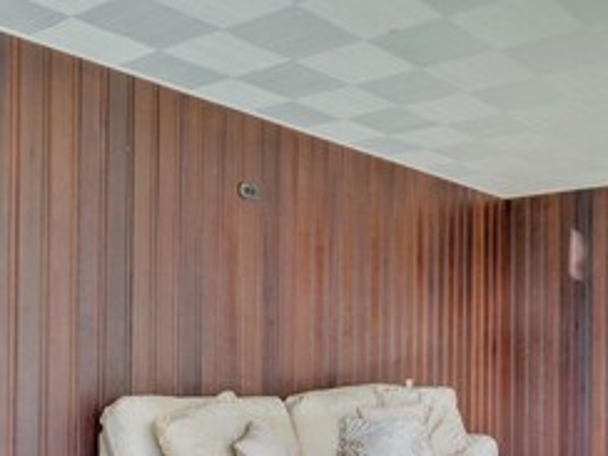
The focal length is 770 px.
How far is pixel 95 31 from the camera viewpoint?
3455mm

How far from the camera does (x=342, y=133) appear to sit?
189 inches

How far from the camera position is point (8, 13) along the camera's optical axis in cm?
334

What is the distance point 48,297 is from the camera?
3.53m

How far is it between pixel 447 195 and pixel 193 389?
272cm

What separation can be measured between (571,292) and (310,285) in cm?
232

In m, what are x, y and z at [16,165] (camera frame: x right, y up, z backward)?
(-1.17, 0.23, -3.52)

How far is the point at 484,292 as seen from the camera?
6149mm

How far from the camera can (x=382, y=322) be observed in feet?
17.1

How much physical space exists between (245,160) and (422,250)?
1731mm

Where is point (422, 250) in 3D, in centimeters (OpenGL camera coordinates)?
(89, -17, -560)

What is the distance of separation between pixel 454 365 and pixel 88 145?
325 cm

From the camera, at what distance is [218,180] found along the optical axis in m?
4.28

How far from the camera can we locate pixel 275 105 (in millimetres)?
4316

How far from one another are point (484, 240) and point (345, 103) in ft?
7.99

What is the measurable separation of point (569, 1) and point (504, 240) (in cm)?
358

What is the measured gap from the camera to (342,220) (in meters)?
5.00

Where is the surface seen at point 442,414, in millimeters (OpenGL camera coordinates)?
(861, -1159, -4568)
